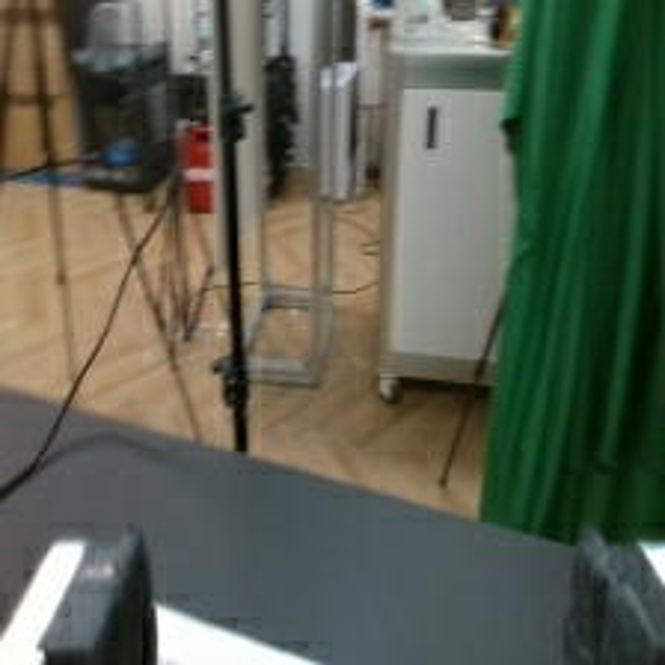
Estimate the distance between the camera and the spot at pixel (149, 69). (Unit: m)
3.33
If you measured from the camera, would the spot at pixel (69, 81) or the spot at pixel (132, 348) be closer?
spot at pixel (132, 348)
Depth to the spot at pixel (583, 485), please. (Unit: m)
1.20
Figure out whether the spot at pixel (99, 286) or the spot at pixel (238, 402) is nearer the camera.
spot at pixel (238, 402)
